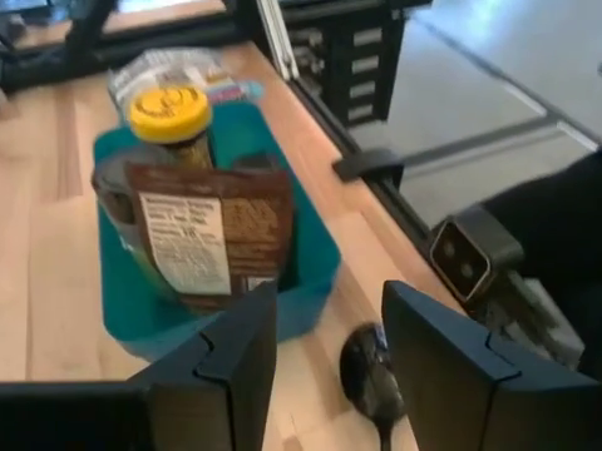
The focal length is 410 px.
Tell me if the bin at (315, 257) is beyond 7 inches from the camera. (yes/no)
yes

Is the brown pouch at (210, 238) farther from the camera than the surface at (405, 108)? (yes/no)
no

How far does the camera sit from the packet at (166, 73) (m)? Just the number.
0.397

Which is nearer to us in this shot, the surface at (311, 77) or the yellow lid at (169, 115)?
yellow lid at (169, 115)

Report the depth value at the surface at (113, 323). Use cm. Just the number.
20.1

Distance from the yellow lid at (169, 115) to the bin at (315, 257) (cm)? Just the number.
11.8

